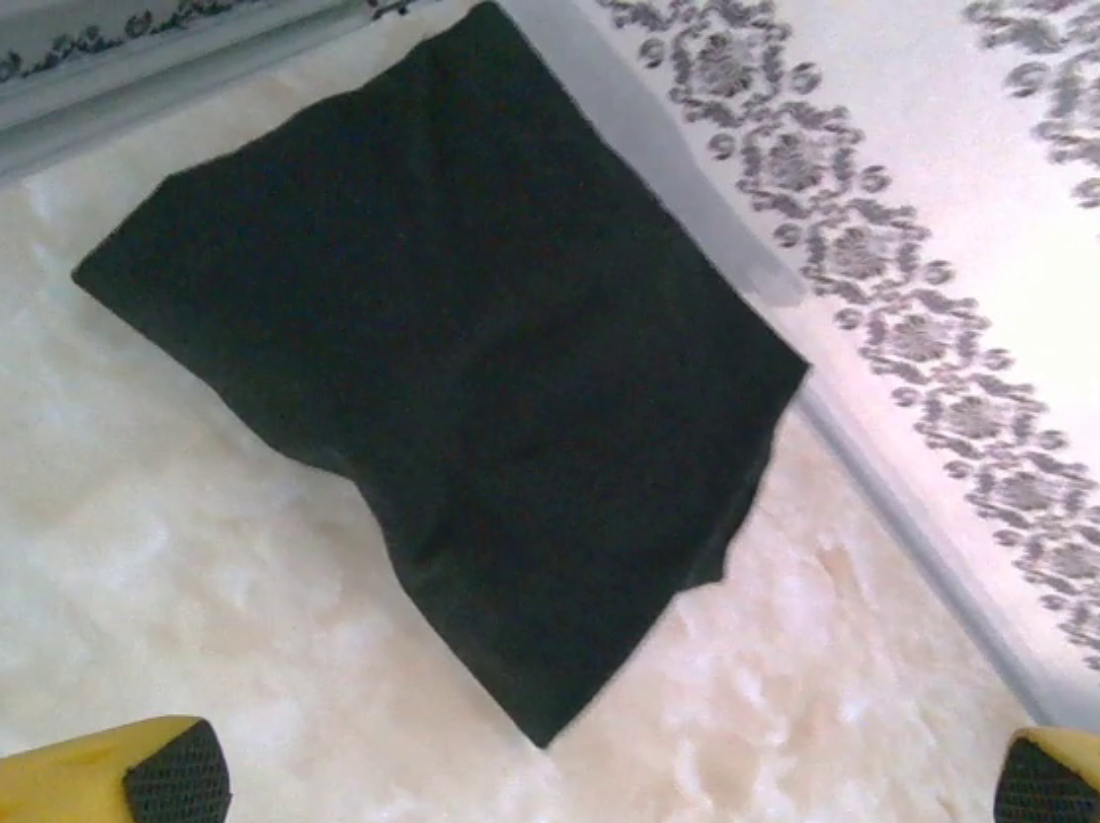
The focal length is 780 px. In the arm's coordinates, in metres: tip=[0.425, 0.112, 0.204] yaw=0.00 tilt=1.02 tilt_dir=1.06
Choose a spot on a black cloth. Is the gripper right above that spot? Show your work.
Black cloth: at (425, 285)
Going straight down, the gripper lands at: (214, 776)
Offset right in the image: about 0.031 m
Offset up in the image: about 0.164 m
Image right, in the arm's axes = (cos(yaw), sin(yaw)) = (cos(0.00), sin(0.00)) = (1.000, 0.000)
Image up, in the arm's axes = (-sin(yaw), cos(yaw)) = (0.000, 1.000)
Move = offset right * image right + offset up * image up = 0.031 * (1.000, 0.000) + 0.164 * (0.000, 1.000) = (0.031, 0.164) m
New position = tip + move = (0.425, 0.112) + (0.031, 0.164) = (0.456, 0.276) m
Length of the move = sqrt(0.031^2 + 0.164^2) = 0.167 m
Lined up (within 0.02 m)? 0.167 >= 0.02, so no
